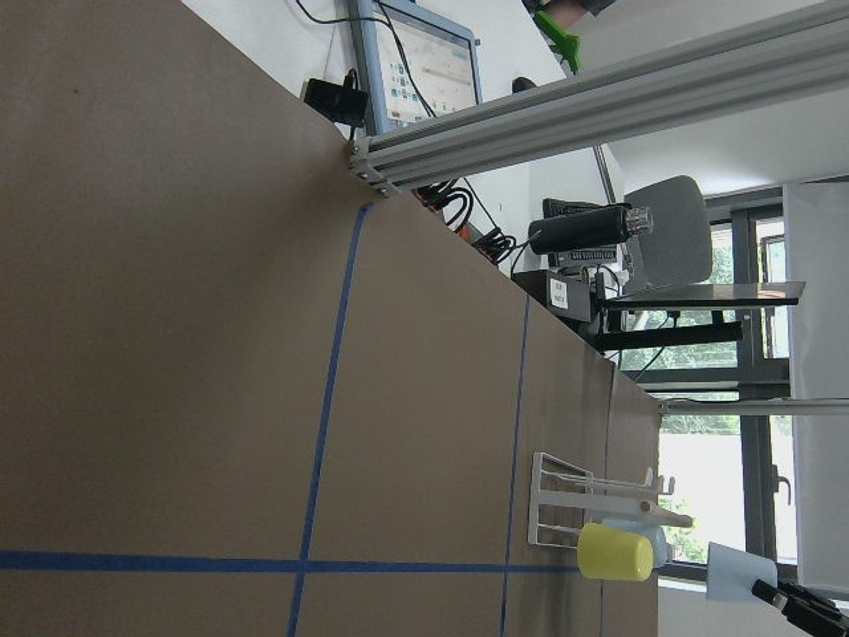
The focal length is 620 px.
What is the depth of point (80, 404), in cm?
38.3
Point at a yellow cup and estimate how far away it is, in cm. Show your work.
Pixel: (612, 554)
Edge pixels: (577, 549), (652, 557)
Span in the image = √((652 - 577)² + (557 - 549)²) = 75 px
Actual span ≈ 9.9 cm
Distance = focal length × actual span / span in the image = 620 × 9.9 / 75 = 81.8 cm
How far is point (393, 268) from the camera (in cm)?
66.8
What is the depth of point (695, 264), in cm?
219.1
